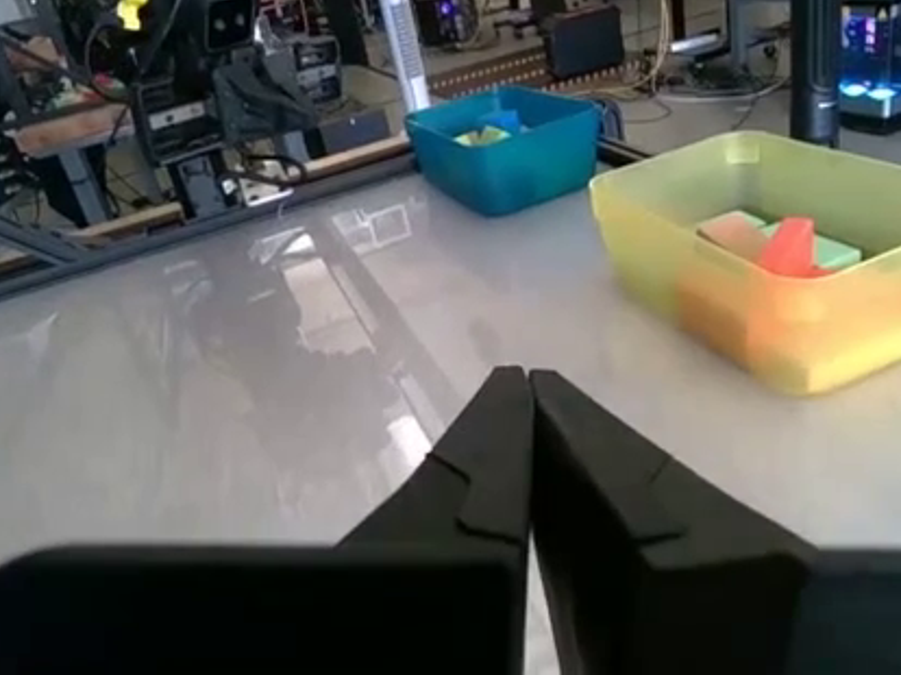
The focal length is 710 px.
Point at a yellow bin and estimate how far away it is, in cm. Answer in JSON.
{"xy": [817, 329], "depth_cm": 30.0}
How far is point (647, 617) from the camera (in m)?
0.055
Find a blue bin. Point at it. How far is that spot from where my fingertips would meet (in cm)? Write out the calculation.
Where the fingertips would meet: at (515, 403), depth ~ 10.9 cm
Blue bin: at (519, 173), depth ~ 58.6 cm
Forward = object depth - fingertip depth = 58.6 - 10.9 = 47.7 cm
Right of the fingertips ~ 4.9 cm
Down from the fingertips ~ -10.8 cm
Distance = sqrt(forward**2 + right**2 + down**2) = sqrt(47.7**2 + 4.9**2 + (-10.8)**2) = 49.2 cm
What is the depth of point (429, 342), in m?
0.409
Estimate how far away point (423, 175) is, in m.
0.692
